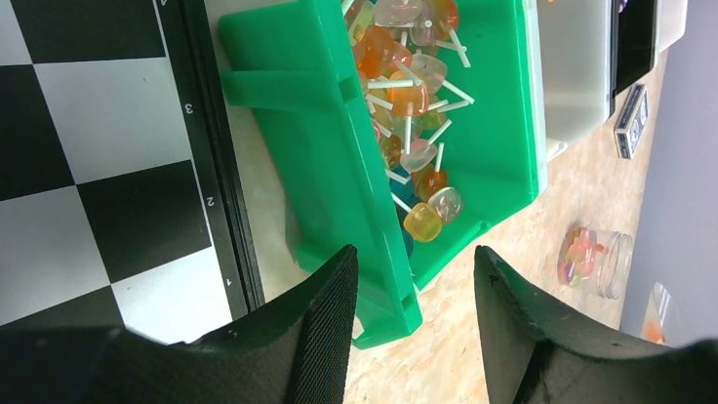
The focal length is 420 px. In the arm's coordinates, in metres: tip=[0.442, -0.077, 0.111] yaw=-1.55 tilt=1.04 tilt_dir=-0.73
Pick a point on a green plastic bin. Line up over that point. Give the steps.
Green plastic bin: at (293, 79)
Where the gripper would land: (387, 248)
Gap right in the picture ≈ -0.028 m
Gap up in the picture ≈ 0.061 m
Picture right, in the arm's axes = (cos(yaw), sin(yaw)) = (cos(-1.55), sin(-1.55)) = (0.021, -1.000)
Picture up, in the arm's axes = (-sin(yaw), cos(yaw)) = (1.000, 0.021)
Move = gap right × picture right + gap up × picture up = -0.028 × (0.021, -1.000) + 0.061 × (1.000, 0.021) = (0.060, 0.029) m
New position = tip + move = (0.442, -0.077) + (0.060, 0.029) = (0.502, -0.048) m
Distance to move = √(0.060² + 0.029²) = 0.067 m
Lined up to begin with (within 0.02 m)? 0.067 ≥ 0.02, so no
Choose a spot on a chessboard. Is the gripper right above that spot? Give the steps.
Chessboard: at (126, 251)
Where the gripper would land: (387, 248)
Gap right in the picture ≈ -0.070 m
Gap up in the picture ≈ 0.003 m
Picture right, in the arm's axes = (cos(yaw), sin(yaw)) = (cos(-1.55), sin(-1.55)) = (0.021, -1.000)
Picture up, in the arm's axes = (-sin(yaw), cos(yaw)) = (1.000, 0.021)
Move = gap right × picture right + gap up × picture up = -0.070 × (0.021, -1.000) + 0.003 × (1.000, 0.021) = (0.002, 0.070) m
New position = tip + move = (0.442, -0.077) + (0.002, 0.070) = (0.444, -0.007) m
Distance to move = √(0.002² + 0.070²) = 0.070 m
Lined up (within 0.02 m)? 0.070 ≥ 0.02, so no
